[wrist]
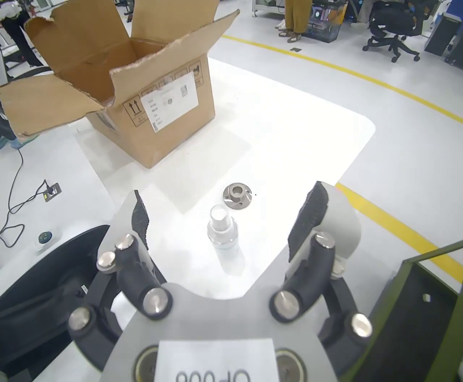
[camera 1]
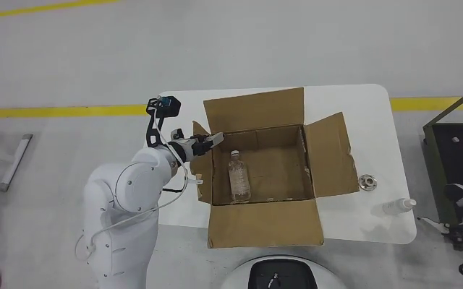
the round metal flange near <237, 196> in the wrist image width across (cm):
5.6
